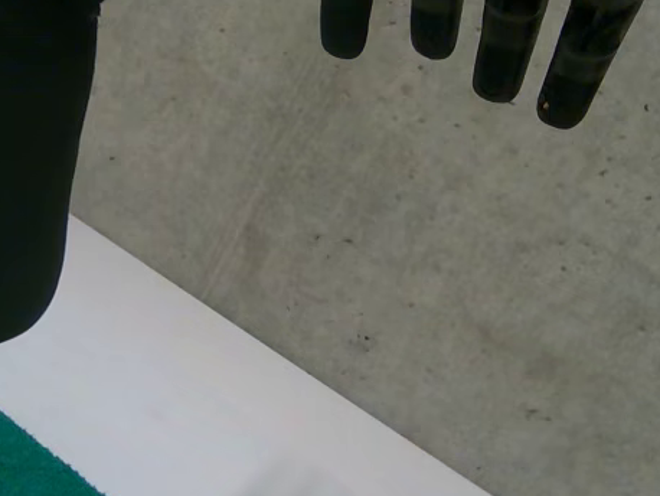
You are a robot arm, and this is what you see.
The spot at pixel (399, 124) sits 657 mm from the camera.
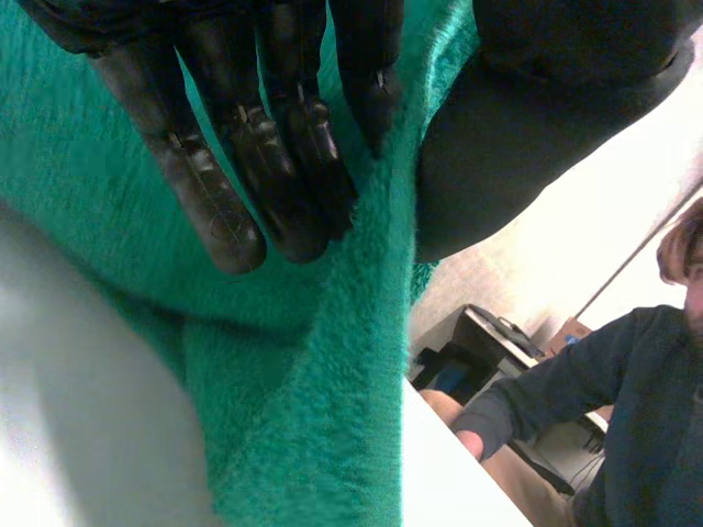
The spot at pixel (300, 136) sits 140 mm from the camera.
